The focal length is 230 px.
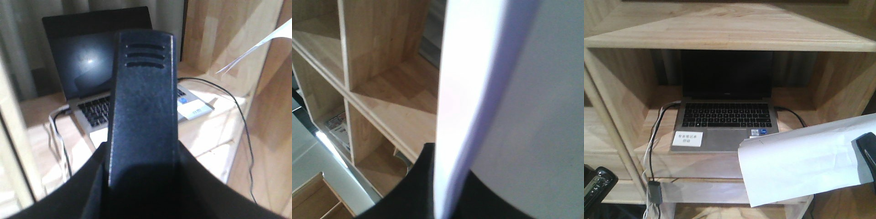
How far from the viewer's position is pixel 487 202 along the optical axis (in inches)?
2.70

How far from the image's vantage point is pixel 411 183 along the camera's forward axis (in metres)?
0.078

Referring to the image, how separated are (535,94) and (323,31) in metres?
0.707

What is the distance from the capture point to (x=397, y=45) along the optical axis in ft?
2.207

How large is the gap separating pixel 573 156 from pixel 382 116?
0.456 metres

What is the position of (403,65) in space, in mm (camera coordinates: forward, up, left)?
(752, 121, 113)

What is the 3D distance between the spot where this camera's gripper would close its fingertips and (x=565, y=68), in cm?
24.9

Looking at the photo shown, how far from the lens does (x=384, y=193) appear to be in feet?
3.410

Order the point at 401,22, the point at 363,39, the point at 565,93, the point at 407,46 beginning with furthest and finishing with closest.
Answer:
the point at 407,46
the point at 401,22
the point at 363,39
the point at 565,93

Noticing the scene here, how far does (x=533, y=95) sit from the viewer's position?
0.337 metres

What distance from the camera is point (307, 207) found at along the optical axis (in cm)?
173.1

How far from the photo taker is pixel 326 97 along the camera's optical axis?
110.4 cm

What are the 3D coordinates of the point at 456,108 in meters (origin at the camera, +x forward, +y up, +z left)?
(0.073, -0.002, -0.006)

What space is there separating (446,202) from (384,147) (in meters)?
1.103

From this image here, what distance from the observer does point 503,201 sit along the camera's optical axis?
0.069 m

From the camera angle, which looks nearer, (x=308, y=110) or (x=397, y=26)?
(x=397, y=26)

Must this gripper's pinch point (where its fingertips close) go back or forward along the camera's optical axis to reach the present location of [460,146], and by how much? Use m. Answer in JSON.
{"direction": "back", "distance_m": 0.049}

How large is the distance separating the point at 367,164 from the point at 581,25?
1.048 meters

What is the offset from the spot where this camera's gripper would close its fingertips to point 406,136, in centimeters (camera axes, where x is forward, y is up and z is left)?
(48.3, -6.3, 8.3)

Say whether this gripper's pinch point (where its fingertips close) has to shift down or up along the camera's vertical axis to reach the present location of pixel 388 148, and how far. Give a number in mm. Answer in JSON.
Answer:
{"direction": "down", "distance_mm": 210}

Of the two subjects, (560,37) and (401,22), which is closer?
(560,37)

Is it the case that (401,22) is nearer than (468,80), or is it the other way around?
(468,80)

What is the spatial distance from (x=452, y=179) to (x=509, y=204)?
0.074 ft

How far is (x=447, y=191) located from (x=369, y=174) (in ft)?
3.532

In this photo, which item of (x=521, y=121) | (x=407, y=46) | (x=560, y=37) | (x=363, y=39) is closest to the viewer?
(x=560, y=37)

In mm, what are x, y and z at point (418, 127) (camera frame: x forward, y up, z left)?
(629, -72, 54)

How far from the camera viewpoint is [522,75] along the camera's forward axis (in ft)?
1.078
